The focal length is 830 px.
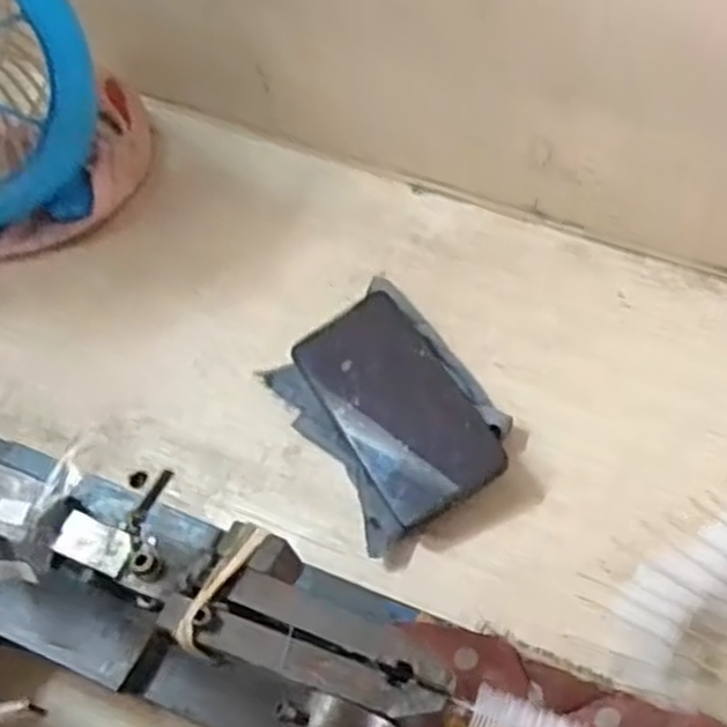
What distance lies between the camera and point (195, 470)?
22.64 inches

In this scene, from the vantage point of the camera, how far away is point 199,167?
2.372 ft

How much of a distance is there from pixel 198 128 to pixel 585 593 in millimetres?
488

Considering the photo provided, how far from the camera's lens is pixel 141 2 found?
2.347 ft

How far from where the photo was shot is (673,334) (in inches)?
21.99

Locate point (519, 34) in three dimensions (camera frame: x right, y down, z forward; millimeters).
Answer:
(99, -191, 544)

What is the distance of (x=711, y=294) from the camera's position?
0.565 meters

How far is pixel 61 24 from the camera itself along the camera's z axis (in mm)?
637

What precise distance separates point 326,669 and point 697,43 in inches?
15.83

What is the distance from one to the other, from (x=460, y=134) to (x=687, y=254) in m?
0.177

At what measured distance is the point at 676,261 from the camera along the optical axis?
585 mm

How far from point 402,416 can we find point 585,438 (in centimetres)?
11.8

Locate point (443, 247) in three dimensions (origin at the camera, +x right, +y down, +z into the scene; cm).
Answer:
(6.3, -7.9, 63.7)

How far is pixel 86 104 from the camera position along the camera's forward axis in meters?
0.673

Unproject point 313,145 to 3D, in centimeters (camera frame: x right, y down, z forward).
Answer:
(-2.9, -15.7, 70.3)

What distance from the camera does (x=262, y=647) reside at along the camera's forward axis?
321 millimetres

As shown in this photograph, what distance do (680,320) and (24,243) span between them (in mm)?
482

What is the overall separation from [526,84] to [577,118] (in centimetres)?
3.8
